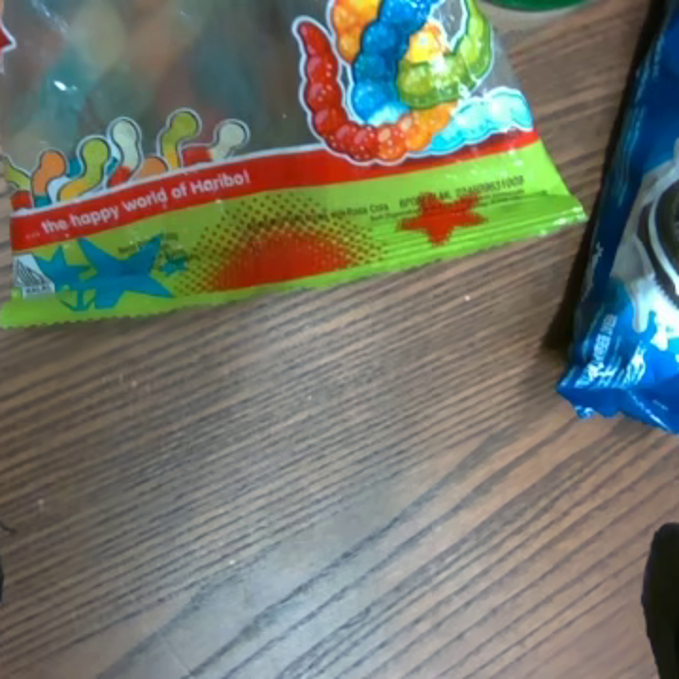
Input: When the barcode is moved to the packet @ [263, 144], does it go right or left in the photo?
Output: Right.
Input: Moving the barcode toward the packet: up or down, as seen in the picture?
Output: Up.
